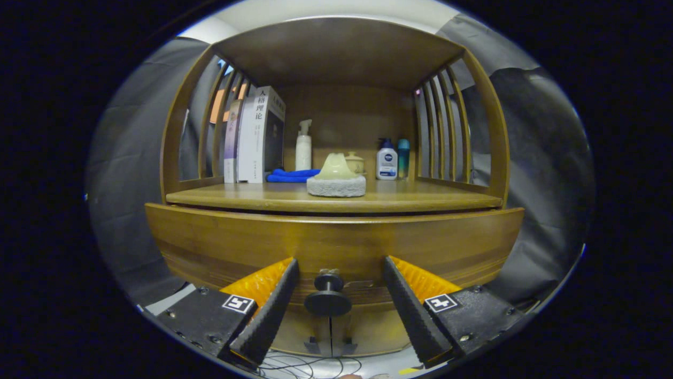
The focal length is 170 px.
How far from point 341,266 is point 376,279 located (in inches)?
1.61

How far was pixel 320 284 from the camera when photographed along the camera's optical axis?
12.9cm

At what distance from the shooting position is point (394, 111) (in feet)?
1.588

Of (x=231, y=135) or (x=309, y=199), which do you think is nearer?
(x=309, y=199)

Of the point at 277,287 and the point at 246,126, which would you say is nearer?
the point at 277,287

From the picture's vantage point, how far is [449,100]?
28.8 cm

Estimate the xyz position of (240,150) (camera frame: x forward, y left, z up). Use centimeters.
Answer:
(34.2, 22.0, 10.3)

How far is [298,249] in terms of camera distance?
14.1cm

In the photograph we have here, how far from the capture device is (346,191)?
0.187 m

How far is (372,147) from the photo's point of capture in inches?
19.91

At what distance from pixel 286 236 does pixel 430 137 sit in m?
0.449

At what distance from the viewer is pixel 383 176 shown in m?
0.484

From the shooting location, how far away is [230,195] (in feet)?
0.632

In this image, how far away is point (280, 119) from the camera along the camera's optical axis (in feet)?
1.451

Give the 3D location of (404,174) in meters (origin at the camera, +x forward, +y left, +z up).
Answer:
(0.496, -0.208, 0.053)

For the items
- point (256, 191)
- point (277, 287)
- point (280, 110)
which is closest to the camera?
point (277, 287)

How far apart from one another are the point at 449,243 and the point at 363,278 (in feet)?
0.325

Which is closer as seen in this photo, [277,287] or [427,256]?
[277,287]

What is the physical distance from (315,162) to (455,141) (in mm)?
391

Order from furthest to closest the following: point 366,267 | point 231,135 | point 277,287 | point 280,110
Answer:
point 280,110, point 231,135, point 366,267, point 277,287

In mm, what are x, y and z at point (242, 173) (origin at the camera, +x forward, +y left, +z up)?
(352, 216, 43)

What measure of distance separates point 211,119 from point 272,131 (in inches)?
6.58

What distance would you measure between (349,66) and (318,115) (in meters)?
0.209
